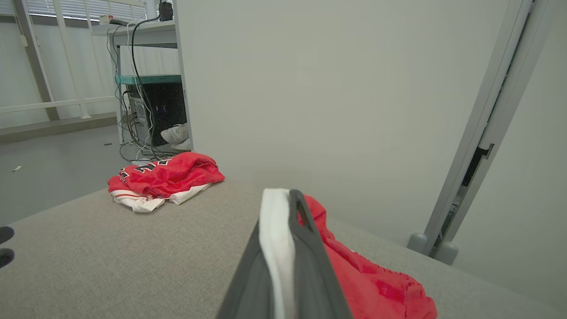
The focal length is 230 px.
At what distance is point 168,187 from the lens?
0.445 metres

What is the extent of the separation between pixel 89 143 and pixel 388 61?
2.213 metres

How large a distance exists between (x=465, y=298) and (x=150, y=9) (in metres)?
1.584

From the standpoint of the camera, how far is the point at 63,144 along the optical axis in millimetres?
1772

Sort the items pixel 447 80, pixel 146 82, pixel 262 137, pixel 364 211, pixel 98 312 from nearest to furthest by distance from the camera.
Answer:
pixel 98 312 → pixel 447 80 → pixel 364 211 → pixel 262 137 → pixel 146 82

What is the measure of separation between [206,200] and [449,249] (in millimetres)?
582

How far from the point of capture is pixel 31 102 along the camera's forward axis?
169.7 cm

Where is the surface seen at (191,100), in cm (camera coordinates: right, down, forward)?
(-38.2, -24.7, 95.2)

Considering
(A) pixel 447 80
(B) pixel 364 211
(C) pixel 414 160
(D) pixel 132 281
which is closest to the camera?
(D) pixel 132 281

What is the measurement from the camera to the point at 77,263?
0.946ft

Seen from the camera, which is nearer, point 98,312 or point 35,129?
point 98,312

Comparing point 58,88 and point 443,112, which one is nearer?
point 443,112

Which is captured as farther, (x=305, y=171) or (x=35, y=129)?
(x=35, y=129)

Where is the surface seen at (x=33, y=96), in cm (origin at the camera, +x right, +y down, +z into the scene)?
(-195.3, -49.1, 169.3)

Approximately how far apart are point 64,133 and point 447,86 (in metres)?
2.685

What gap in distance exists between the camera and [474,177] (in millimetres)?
492

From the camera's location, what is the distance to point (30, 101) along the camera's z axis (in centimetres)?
168.7

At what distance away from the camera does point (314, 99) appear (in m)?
0.640

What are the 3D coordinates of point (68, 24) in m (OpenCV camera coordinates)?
(-1.667, -1.051, 1.680)

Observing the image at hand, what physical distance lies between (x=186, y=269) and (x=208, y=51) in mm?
749

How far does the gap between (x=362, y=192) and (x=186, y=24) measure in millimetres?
841

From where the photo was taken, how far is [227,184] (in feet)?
1.734

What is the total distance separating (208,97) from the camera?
88.4cm
